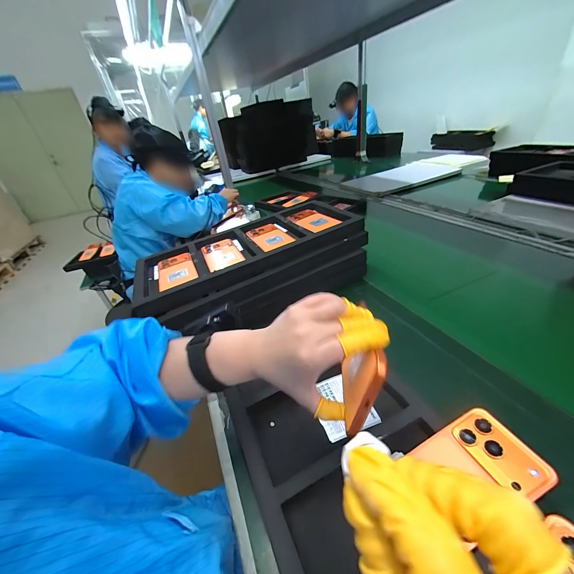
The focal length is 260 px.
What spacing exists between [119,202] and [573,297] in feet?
4.32

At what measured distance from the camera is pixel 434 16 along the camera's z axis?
1.65 m

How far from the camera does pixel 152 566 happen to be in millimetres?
168

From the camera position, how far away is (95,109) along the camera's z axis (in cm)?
135.2

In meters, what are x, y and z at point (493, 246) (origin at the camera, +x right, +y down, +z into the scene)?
(0.555, -0.109, 0.691)

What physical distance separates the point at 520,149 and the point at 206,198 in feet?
4.49

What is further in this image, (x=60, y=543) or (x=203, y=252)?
(x=203, y=252)

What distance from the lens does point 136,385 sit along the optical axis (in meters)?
0.26

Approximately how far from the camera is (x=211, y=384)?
27.9 centimetres

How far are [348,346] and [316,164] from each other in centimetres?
211.5

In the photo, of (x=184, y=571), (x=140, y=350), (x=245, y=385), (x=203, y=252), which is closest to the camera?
(x=184, y=571)

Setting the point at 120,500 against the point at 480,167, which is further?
the point at 480,167

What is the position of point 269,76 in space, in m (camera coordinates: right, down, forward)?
(-0.154, -1.836, 2.250)

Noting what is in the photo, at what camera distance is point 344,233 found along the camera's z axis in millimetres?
552

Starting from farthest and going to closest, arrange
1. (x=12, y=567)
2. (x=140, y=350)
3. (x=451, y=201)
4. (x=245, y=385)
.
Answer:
(x=451, y=201), (x=245, y=385), (x=140, y=350), (x=12, y=567)

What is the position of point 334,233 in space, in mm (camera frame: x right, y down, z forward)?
(101, -112, 544)

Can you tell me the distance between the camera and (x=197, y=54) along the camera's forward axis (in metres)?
1.22

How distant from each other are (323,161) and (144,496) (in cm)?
222.7

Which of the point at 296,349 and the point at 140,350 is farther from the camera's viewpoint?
the point at 140,350

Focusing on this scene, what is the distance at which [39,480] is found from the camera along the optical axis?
14.5 cm

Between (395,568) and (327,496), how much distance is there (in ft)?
0.72

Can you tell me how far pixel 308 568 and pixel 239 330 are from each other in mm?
222

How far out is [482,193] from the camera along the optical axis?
1179 mm
